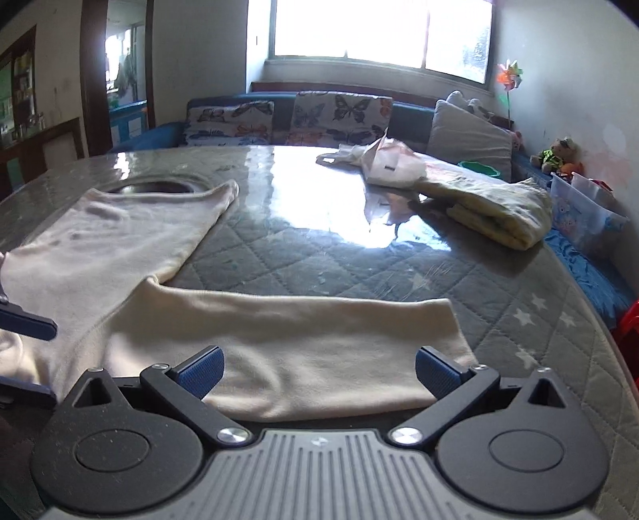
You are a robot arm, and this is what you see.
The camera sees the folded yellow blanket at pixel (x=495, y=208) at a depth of 300 mm.
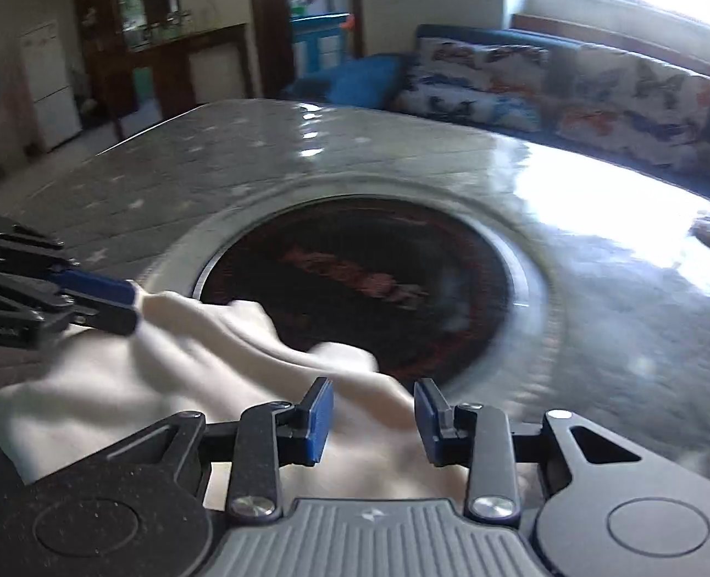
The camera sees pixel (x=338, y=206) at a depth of 364 mm.
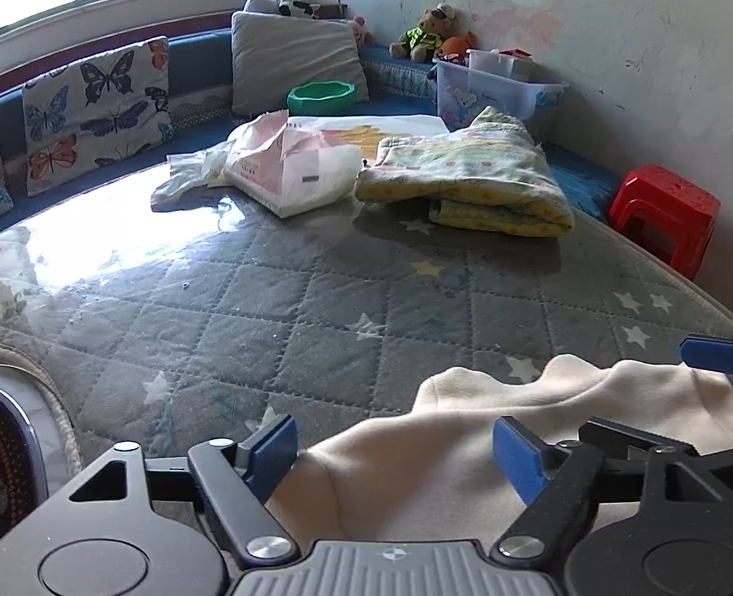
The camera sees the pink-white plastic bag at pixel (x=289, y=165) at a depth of 326 mm.
